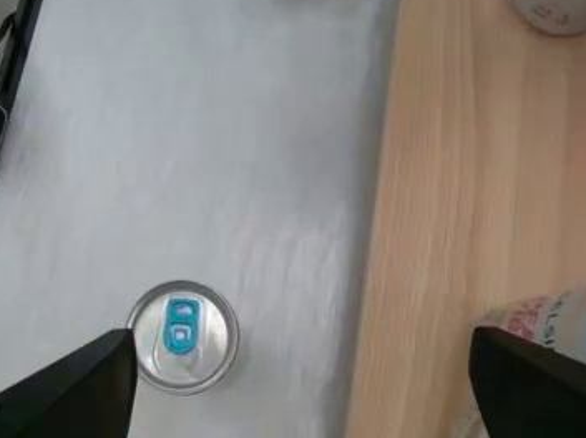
For the next grasp on the blue-topped can, shift left or shift right?
Answer:
left
What's the depth of the blue-topped can in this frame, in cm? Digits only.
Answer:
24.3
